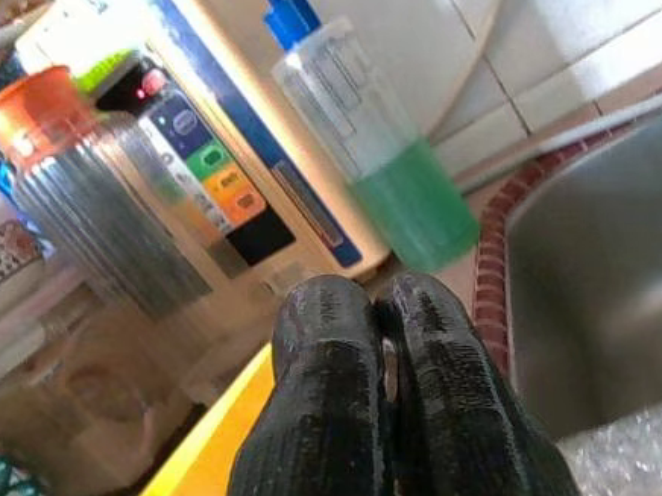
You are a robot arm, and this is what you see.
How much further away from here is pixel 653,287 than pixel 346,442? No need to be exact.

Estimated 394 mm.

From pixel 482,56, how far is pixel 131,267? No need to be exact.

Around 327 mm, point to point.

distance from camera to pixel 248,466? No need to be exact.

I'd estimate 61 mm.

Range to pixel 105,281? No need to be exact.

It's 408 mm away.

